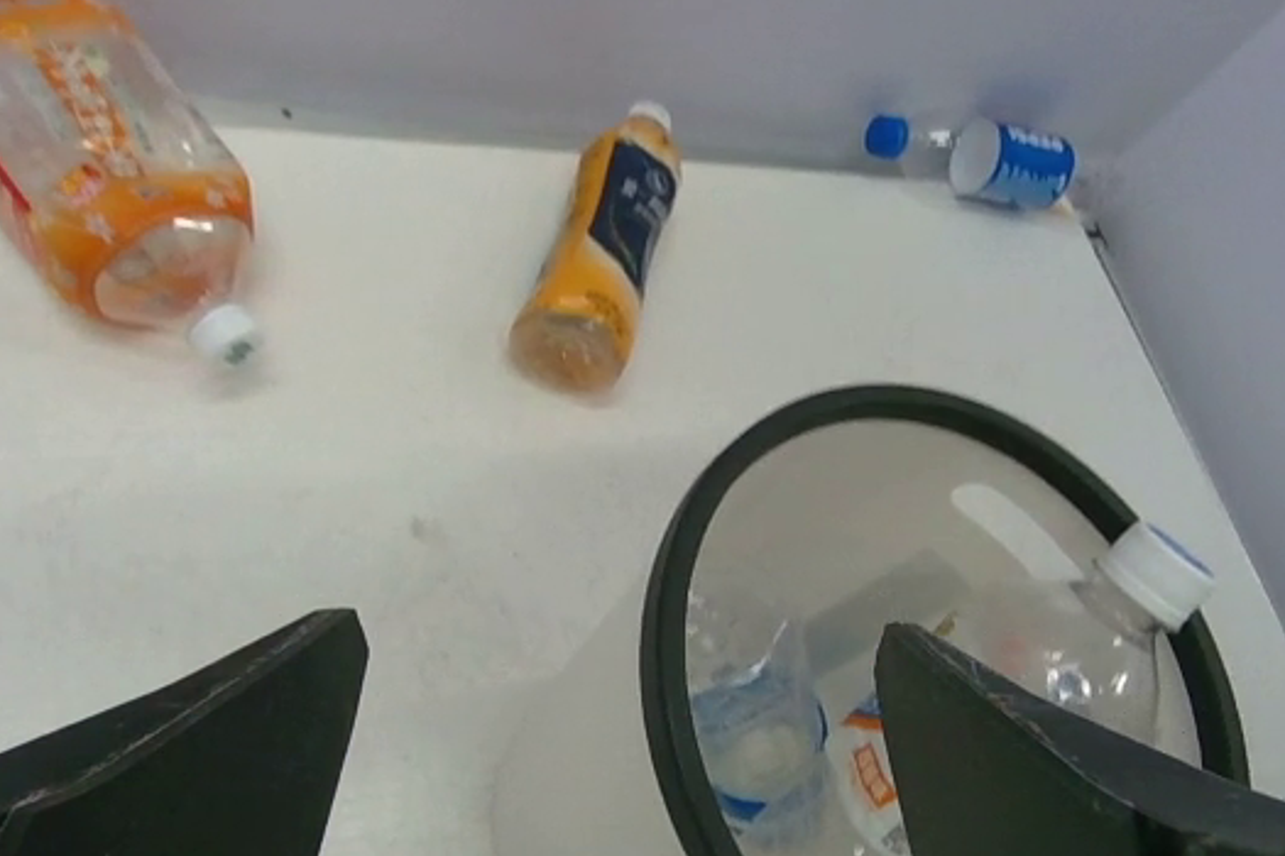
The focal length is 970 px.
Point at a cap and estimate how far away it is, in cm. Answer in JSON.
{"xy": [1146, 566], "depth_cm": 28.7}
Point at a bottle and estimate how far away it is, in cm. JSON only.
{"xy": [62, 121], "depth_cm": 41.6}
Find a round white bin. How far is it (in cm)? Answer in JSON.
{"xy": [879, 500], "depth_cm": 34.0}
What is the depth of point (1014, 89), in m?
0.732
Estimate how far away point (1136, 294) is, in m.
0.858
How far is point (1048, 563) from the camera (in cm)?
33.5
